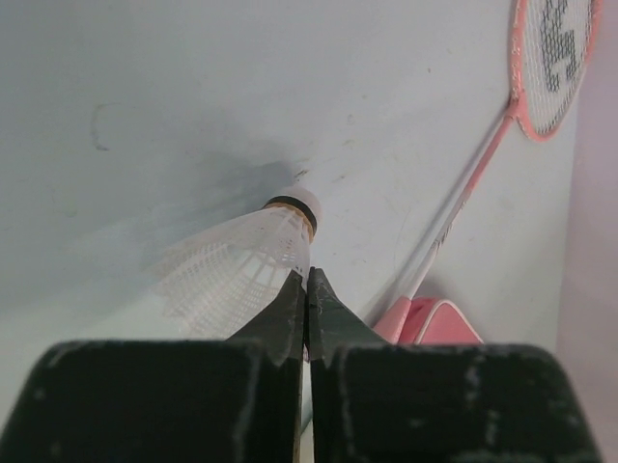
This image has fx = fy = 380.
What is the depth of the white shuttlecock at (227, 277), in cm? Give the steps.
True size ~ 7.1 cm
Edges: (165, 309), (314, 233)
Size in the image = sqrt((314 - 165)**2 + (309 - 233)**2) = 167 px
Depth = focal length * true size / size in the image = 380 * 7.1 / 167 = 16.2 cm
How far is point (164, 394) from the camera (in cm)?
3.2
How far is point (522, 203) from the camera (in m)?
0.41
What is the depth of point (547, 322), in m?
0.58
